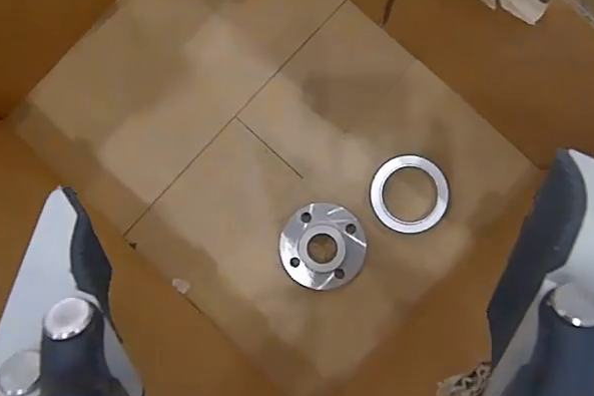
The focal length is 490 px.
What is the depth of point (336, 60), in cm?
33.1
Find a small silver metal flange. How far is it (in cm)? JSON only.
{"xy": [323, 239], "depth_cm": 32.3}
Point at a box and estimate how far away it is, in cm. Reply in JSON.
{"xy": [171, 7], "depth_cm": 33.2}
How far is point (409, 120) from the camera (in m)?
0.329
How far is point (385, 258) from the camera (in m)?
0.322
